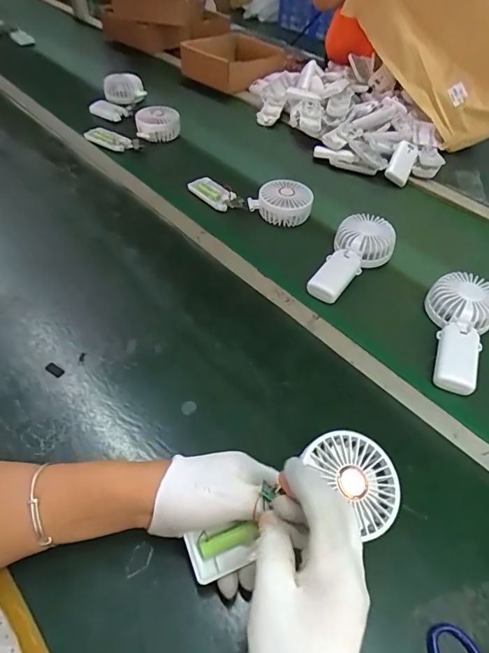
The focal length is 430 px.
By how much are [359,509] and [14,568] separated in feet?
0.965

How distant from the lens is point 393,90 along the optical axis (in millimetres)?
950

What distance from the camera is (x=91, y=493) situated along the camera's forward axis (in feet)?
1.103

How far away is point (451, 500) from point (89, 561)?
33.4 centimetres

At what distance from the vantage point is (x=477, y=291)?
0.548m

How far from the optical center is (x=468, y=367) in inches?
19.43

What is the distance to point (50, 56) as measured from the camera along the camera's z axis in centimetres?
102.8

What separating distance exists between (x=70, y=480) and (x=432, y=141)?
0.914 m

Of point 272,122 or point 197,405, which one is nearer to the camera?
point 197,405

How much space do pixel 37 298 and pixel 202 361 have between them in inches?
9.58

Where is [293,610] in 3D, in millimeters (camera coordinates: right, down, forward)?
(29, 172, 259)

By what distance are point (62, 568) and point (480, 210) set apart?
0.799 metres

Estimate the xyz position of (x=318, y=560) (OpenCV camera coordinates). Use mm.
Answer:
(46, 144, 263)

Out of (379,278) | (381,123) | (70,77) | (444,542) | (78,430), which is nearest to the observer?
(444,542)

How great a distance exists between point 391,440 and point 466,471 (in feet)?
0.248

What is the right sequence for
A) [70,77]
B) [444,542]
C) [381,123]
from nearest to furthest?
[444,542] → [381,123] → [70,77]

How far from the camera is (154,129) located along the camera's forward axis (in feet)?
2.736

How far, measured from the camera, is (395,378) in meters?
0.509

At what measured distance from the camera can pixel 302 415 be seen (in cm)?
46.6

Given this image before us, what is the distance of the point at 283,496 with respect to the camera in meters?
0.320

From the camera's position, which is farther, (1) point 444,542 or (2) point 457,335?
(2) point 457,335

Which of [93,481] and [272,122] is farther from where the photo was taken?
[272,122]

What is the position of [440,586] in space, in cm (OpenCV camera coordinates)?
(16.6, 21.9, 36.0)
